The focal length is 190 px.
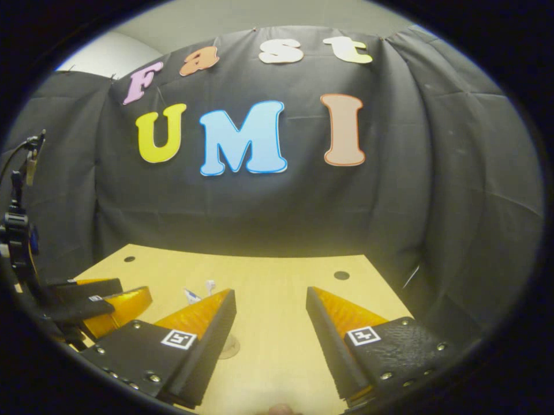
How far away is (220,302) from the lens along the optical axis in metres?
0.115

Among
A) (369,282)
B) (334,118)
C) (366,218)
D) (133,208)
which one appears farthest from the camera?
(133,208)

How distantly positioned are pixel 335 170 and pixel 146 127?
35.11 inches

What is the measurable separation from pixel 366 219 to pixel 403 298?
468 mm

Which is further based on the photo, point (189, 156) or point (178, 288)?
point (189, 156)

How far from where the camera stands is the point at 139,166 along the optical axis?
704 mm

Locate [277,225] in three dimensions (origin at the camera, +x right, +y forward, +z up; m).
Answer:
(0.002, 0.700, -0.078)

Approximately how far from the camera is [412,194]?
0.549m

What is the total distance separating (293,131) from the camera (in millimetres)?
594

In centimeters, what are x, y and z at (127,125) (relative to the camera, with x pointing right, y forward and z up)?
(-80.0, 65.6, 52.0)

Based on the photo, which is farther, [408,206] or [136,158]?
[136,158]

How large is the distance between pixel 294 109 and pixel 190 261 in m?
0.760

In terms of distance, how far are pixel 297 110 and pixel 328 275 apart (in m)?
0.657

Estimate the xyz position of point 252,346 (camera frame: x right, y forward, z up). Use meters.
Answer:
(-0.047, 0.284, -0.332)

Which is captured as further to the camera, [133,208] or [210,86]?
[133,208]

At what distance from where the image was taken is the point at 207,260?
0.669 metres

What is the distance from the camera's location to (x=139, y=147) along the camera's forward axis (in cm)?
68.6

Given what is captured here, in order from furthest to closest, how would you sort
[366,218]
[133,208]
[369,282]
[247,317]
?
[133,208] → [366,218] → [369,282] → [247,317]

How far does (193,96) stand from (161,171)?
41.6cm

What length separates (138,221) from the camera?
0.766m

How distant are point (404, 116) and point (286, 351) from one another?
0.890m

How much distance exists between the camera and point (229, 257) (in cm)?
70.0

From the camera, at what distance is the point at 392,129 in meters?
0.522
